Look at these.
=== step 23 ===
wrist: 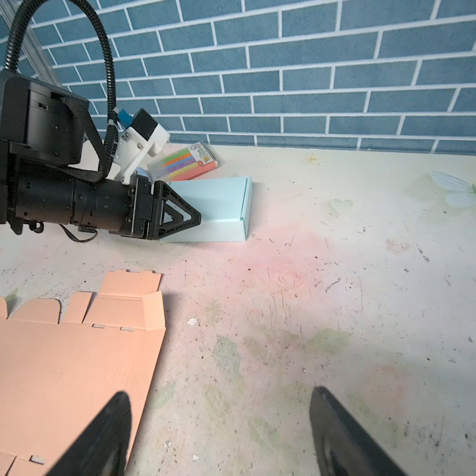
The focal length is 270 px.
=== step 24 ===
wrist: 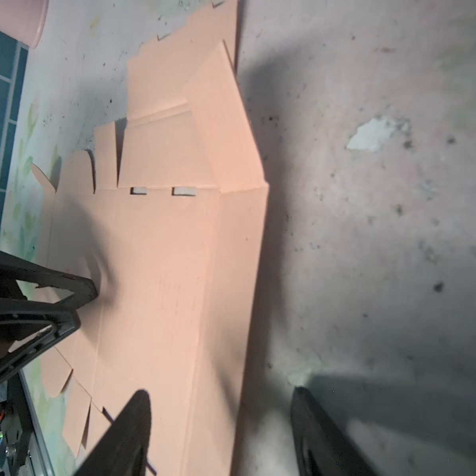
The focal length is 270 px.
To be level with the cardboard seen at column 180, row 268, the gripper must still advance 63 mm.
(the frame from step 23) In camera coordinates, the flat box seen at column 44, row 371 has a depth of 353 mm.
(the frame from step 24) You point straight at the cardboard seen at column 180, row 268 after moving 18 mm to the left and 14 mm up.
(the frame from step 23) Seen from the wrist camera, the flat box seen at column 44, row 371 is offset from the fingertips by 224 mm to the left.
